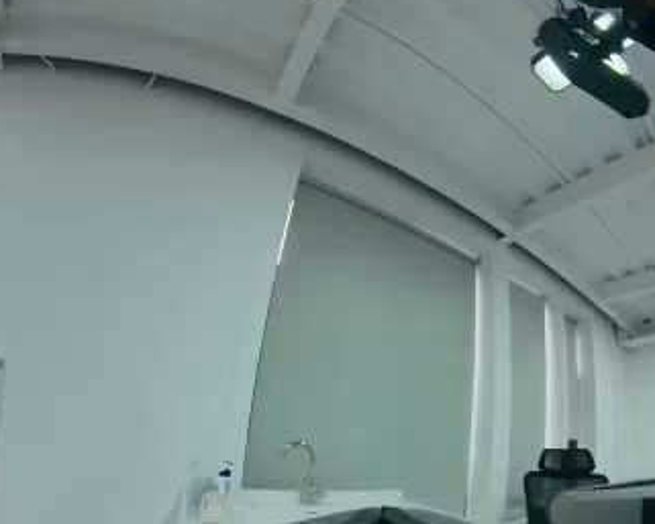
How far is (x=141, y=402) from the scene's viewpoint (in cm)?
103.7

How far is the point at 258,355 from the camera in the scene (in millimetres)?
1288

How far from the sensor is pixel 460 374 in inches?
75.52

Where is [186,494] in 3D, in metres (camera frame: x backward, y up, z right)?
(-0.903, -0.811, -0.570)

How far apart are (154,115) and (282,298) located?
1209 mm

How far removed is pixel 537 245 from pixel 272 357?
230.2 centimetres

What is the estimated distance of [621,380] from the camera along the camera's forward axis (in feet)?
9.43

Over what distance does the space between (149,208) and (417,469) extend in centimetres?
198.9

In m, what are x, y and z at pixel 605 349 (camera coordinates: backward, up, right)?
(-2.823, -0.863, 3.448)

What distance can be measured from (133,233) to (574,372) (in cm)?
391.1

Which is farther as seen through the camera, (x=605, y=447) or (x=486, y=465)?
(x=605, y=447)

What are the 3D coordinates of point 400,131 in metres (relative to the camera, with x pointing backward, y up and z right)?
(-1.991, 0.853, 0.440)

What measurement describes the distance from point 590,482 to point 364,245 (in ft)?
6.67

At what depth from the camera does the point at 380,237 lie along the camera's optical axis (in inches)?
82.06

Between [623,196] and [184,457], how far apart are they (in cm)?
319.7

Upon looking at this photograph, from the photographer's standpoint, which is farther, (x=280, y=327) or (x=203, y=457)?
(x=280, y=327)

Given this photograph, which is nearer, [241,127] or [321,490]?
[321,490]

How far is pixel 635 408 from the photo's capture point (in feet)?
8.81

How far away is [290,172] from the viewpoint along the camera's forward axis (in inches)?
70.56

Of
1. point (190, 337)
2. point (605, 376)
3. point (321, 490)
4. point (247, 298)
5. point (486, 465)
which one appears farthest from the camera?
point (605, 376)

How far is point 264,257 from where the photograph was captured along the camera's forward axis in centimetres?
150.7

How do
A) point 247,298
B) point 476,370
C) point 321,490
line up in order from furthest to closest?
point 476,370, point 247,298, point 321,490

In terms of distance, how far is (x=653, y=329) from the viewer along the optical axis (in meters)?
2.96
